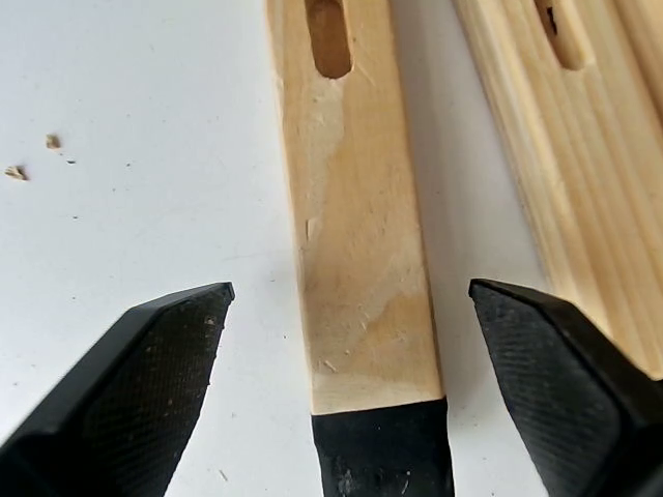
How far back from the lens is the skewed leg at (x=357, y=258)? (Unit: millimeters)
93 mm.
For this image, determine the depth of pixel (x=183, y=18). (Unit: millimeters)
118 mm.
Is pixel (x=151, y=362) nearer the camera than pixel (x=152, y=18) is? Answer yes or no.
Yes.
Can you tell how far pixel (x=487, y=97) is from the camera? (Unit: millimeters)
119 mm.
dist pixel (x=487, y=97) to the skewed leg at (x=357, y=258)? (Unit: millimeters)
83 mm.
